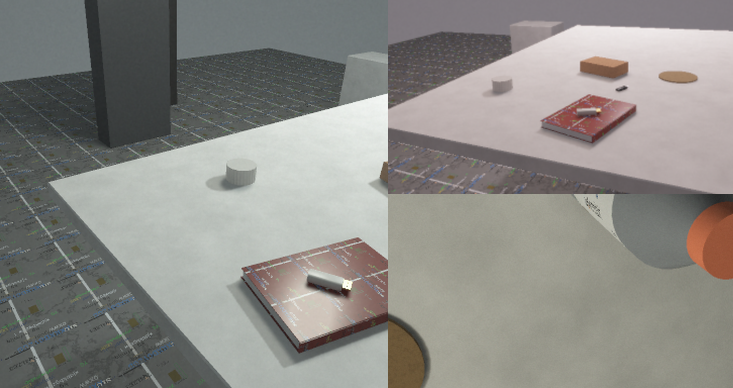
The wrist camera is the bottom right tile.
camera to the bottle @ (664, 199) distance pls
Roughly 217 mm from the viewpoint.
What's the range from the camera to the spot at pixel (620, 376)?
Around 421 mm.
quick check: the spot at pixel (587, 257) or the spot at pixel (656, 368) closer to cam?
The spot at pixel (587, 257).
